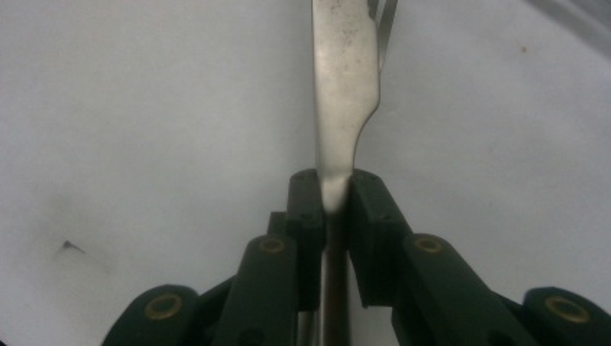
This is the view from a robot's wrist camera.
[request] Can you tell how far the table knife located at column 343, row 87 is from the camera?
[reply] Its depth is about 9.1cm.
[request] What is the distance between the camera and point column 556, row 165?
[reply] It's roughly 12.5cm from the lens.
[request] What distance is the fork located at column 385, row 16 from the camera at?
[reply] 12.9cm from the camera.
[request] At what distance from the camera does point column 255, row 45 appear?
[reply] That's 13.0cm.
[request] If you measured straight from the table knife located at column 343, row 87 to the fork located at column 385, row 16 with a ruler, what would you get?
[reply] That's roughly 5.9cm.
[request] distance point column 494, row 52 and point column 82, row 18
[reply] Around 17.3cm.
